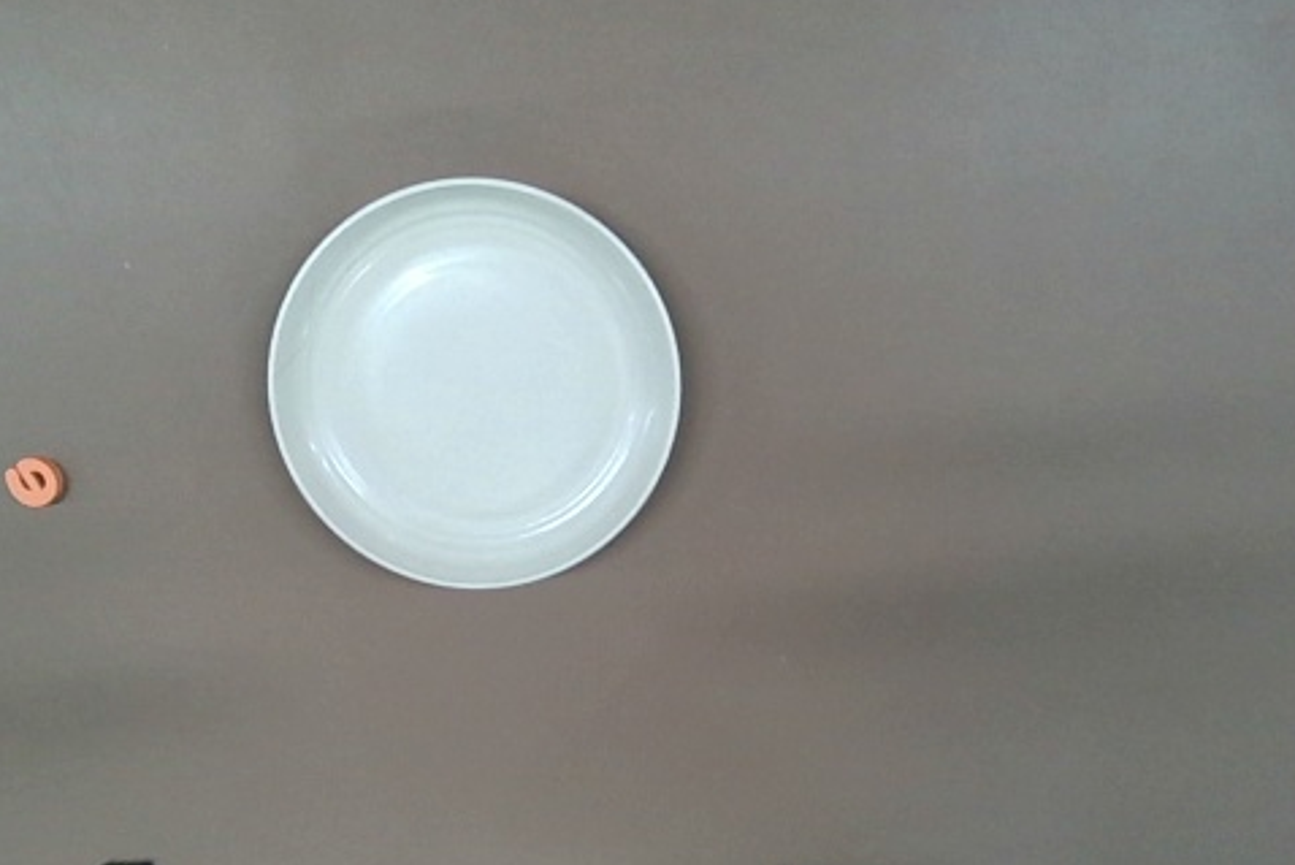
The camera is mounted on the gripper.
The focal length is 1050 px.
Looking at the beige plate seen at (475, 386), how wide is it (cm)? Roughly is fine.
20 cm

